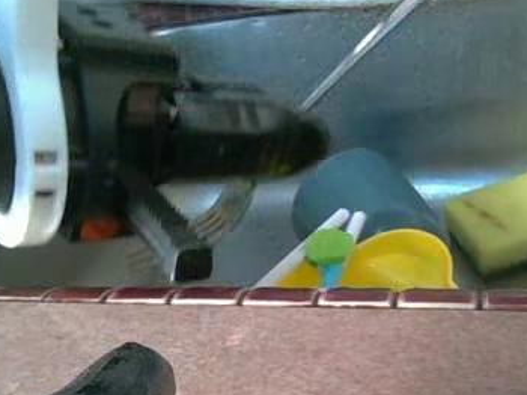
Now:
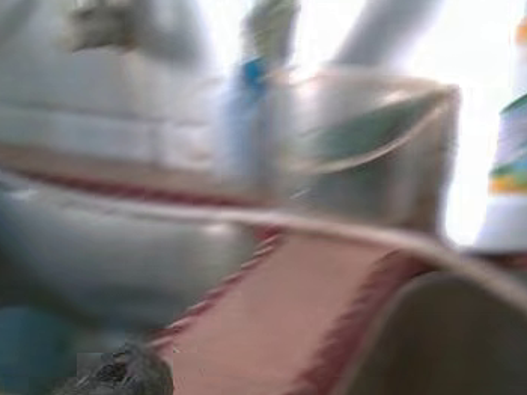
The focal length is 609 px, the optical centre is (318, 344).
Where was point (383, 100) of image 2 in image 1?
out of view
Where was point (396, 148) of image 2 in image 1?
out of view
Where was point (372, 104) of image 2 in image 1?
out of view
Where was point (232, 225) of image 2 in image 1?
out of view
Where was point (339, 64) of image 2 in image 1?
out of view
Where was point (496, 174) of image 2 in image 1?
out of view
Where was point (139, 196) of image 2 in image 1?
out of view
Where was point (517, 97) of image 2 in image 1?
out of view
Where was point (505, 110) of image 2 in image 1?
out of view
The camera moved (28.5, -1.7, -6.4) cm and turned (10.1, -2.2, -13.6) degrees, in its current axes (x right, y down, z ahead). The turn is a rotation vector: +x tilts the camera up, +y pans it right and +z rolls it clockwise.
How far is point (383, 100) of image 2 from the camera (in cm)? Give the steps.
In image 1: out of view, so can't triangulate
Estimated depth: about 35.0 cm
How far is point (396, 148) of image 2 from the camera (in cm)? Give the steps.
In image 1: out of view, so can't triangulate
Estimated depth: about 36.0 cm
